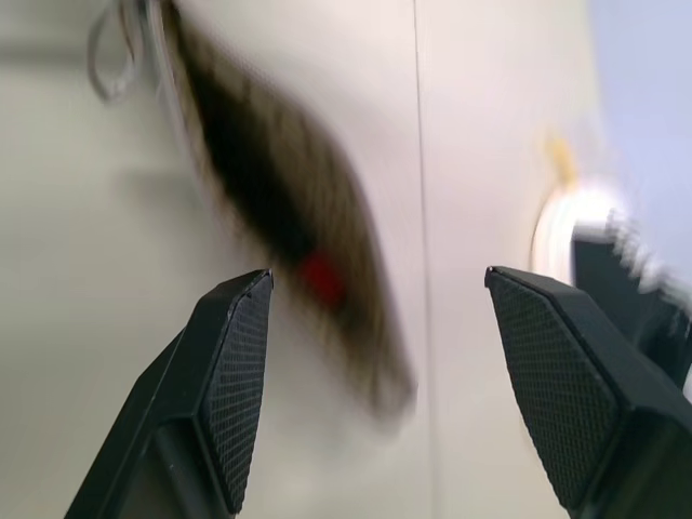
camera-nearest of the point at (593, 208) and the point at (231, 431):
the point at (231, 431)
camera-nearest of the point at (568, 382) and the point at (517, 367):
the point at (568, 382)
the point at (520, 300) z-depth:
3.3 inches
